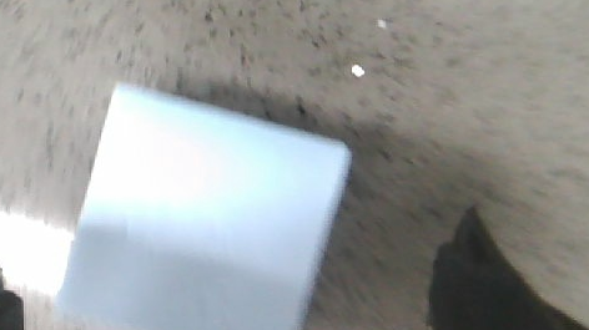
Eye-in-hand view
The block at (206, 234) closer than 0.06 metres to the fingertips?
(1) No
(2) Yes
(2) Yes
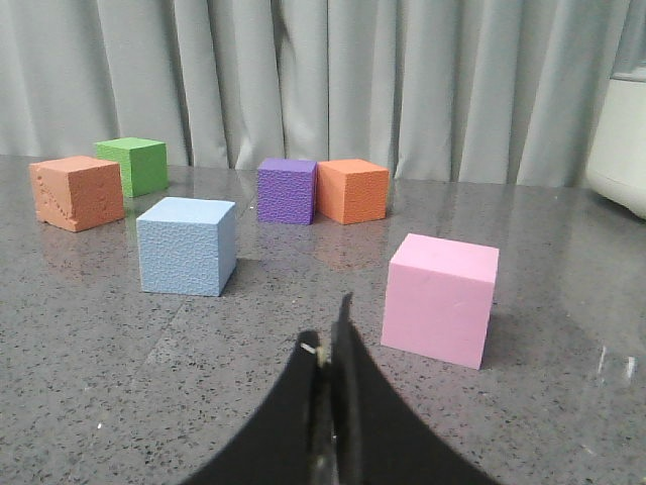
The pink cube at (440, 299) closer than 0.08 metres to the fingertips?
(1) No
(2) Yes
(1) No
